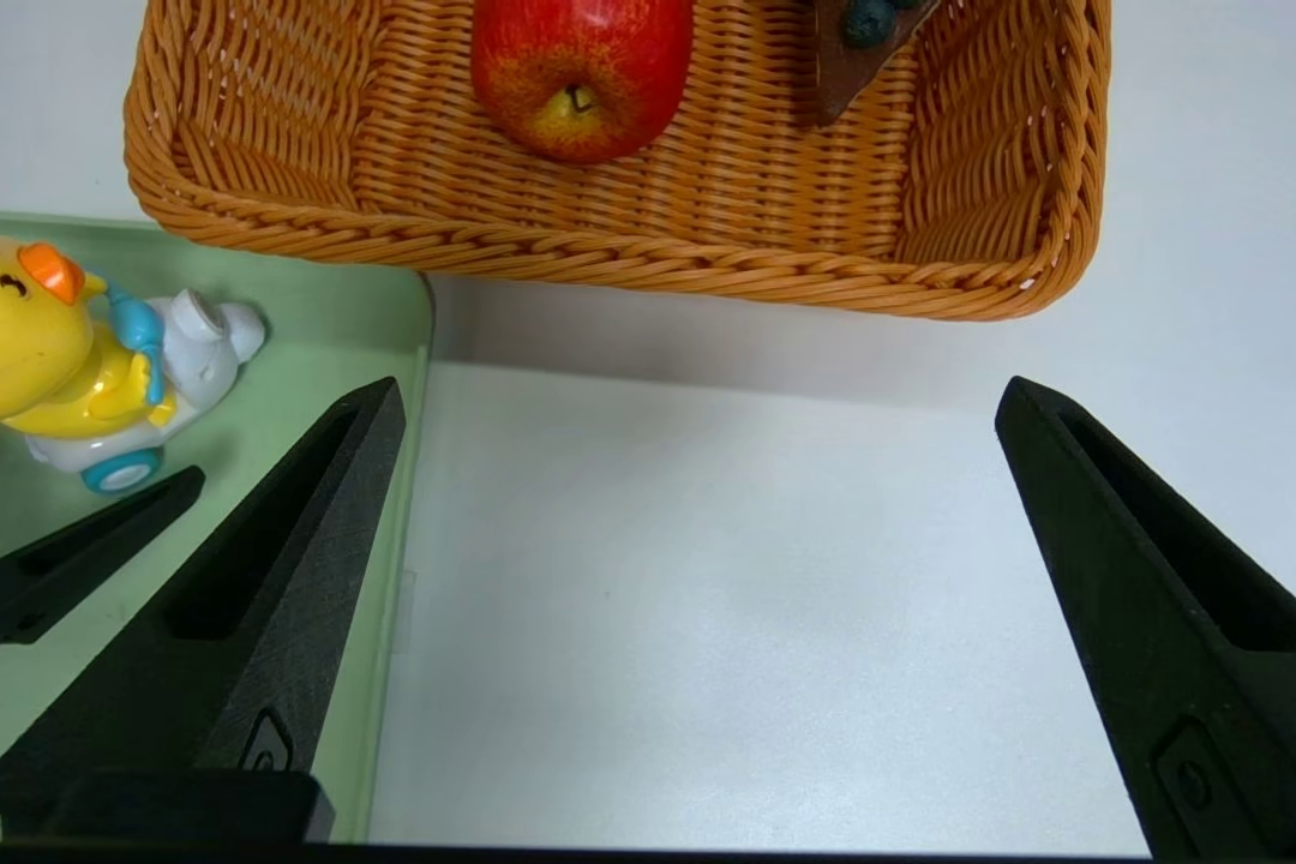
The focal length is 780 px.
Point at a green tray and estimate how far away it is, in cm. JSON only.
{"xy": [349, 313], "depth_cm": 31.8}
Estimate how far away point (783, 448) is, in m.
0.30
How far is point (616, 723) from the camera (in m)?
0.29
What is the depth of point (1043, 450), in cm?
10.3
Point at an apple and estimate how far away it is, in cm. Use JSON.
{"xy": [579, 61], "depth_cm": 24.7}
